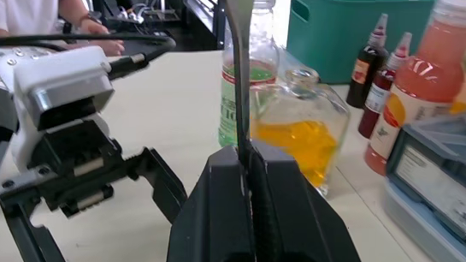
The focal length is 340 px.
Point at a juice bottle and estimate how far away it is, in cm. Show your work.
Position in the image: (427, 86)
Opposite edges: (398, 72), (451, 102)
Span in pixels = √((451 - 398)² + (102 - 72)²) = 61 px
Real span ≈ 6.0 cm
Distance = focal length × real span / span in pixels = 340 × 6.0 / 61 = 33.4 cm
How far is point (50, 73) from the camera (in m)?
0.168
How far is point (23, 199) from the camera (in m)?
0.187
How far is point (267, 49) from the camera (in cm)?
35.2
